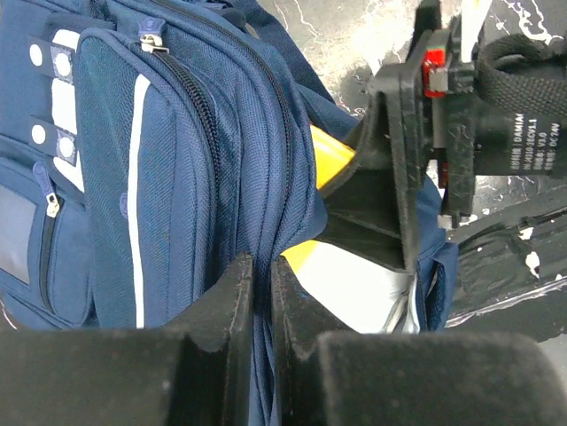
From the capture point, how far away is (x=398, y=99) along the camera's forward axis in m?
0.143

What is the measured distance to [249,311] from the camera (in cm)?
9.3

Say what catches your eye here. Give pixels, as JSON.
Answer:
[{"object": "student bag", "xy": [166, 177]}]

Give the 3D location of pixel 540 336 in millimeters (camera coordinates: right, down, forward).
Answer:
(267, 128, 402)

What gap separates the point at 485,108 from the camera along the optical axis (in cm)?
17.3

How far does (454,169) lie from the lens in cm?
18.2

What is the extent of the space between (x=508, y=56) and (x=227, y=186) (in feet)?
0.466

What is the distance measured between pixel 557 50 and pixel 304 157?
12.7 cm

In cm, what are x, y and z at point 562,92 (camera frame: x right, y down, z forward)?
(11.2, -4.8, 15.7)

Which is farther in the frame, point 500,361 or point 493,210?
point 493,210

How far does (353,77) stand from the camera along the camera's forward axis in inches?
14.80

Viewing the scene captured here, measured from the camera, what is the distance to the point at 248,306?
9.5cm

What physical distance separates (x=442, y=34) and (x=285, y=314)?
0.468 ft

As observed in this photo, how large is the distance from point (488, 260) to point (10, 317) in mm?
563

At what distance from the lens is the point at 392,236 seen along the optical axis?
19.7 centimetres

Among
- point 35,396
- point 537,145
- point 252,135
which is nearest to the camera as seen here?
point 35,396

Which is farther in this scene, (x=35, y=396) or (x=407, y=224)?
(x=407, y=224)

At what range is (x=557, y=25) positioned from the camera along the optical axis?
352mm
